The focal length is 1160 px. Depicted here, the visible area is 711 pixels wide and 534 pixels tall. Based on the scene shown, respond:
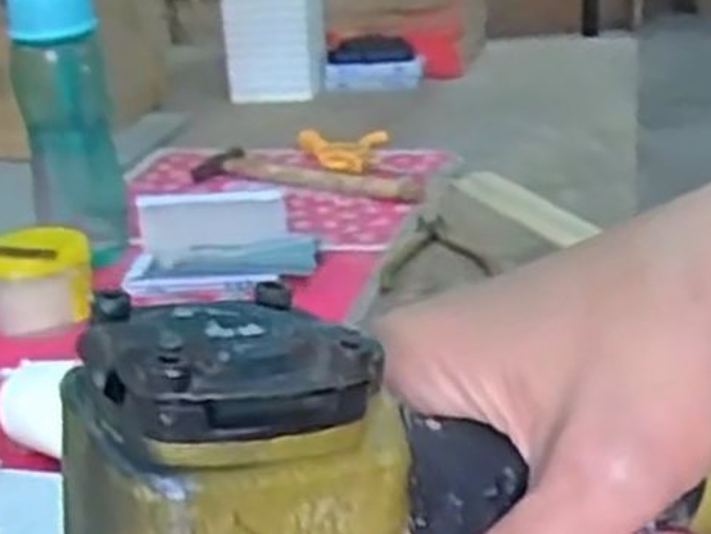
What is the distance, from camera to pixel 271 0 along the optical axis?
1.506 metres

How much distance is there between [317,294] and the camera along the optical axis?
984 millimetres

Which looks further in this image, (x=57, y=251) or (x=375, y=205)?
(x=375, y=205)

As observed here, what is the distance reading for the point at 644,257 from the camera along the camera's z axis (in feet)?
0.846

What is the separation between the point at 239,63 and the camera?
1532 mm

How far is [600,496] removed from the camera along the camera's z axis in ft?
0.779

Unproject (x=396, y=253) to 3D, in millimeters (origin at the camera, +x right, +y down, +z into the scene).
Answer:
(34, -11, 968)

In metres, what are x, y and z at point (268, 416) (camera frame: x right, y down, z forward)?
(-0.016, 0.027, 0.209)

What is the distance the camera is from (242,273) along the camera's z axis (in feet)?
3.056

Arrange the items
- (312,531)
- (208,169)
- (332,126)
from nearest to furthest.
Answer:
(312,531) < (208,169) < (332,126)

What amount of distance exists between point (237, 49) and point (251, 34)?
28 mm

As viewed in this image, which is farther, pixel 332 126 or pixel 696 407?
pixel 332 126

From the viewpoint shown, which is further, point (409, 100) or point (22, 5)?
point (409, 100)

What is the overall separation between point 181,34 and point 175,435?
227.1 centimetres

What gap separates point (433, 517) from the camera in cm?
24.6

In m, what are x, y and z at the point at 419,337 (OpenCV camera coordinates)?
(0.015, 0.016, 0.266)

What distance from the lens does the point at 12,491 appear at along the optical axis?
618mm

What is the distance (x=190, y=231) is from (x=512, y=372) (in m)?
0.723

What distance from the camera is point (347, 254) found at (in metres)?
0.983

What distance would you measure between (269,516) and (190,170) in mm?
1025

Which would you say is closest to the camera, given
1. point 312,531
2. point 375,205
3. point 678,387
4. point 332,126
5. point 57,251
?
point 312,531

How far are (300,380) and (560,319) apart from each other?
72 mm

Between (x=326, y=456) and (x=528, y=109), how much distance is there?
3.683 feet
